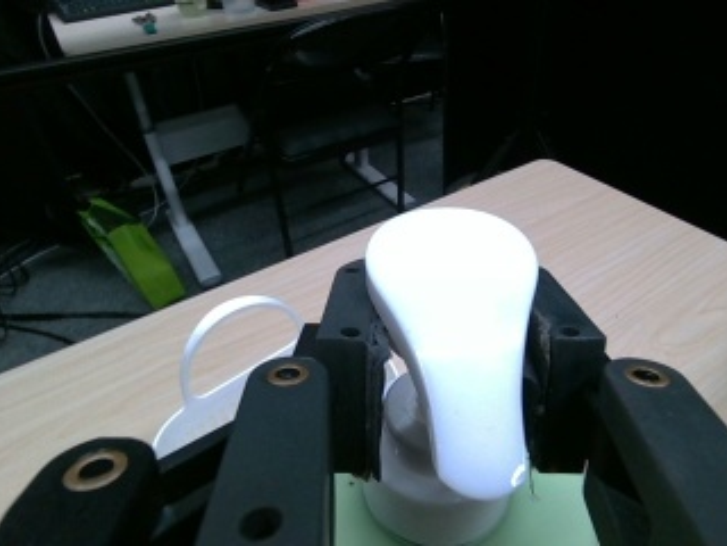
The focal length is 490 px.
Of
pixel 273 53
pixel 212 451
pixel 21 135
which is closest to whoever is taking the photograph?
pixel 212 451

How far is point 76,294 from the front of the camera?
1611mm

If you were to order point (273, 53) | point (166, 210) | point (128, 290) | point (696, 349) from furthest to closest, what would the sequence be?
point (166, 210)
point (128, 290)
point (273, 53)
point (696, 349)

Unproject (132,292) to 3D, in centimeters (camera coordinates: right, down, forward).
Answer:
(-71.8, 6.1, 159.4)

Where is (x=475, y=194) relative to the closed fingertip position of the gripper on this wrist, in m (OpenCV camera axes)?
(0.146, -0.120, 0.589)

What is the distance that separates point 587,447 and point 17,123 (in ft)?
5.287

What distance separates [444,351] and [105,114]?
6.646ft

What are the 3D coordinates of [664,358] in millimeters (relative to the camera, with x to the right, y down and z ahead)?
(286, 81, 447)

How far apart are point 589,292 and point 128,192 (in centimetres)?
196.4

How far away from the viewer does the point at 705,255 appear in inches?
22.00

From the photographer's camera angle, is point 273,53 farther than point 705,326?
Yes

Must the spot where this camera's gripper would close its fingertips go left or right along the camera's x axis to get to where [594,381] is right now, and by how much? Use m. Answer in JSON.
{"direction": "right", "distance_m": 0.020}

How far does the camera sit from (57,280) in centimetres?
167.2

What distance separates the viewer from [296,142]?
138.2 centimetres

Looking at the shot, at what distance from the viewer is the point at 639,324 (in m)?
0.483

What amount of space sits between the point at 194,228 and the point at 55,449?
1.383 meters

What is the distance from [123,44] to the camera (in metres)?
1.068

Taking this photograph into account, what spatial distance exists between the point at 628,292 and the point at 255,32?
2.997 ft

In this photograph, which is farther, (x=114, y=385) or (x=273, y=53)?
(x=273, y=53)

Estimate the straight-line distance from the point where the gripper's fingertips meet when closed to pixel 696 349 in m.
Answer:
0.461

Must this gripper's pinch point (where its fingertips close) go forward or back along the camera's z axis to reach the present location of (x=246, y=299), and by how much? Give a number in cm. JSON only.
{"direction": "forward", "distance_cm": 21.3}

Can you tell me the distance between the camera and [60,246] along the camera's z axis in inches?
71.69

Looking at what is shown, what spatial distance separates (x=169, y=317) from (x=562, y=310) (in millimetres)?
529

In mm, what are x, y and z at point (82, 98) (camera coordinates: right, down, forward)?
(-943, -587, 1723)

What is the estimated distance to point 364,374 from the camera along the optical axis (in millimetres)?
79

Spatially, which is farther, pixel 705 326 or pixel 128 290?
pixel 128 290

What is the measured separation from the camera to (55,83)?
930 mm
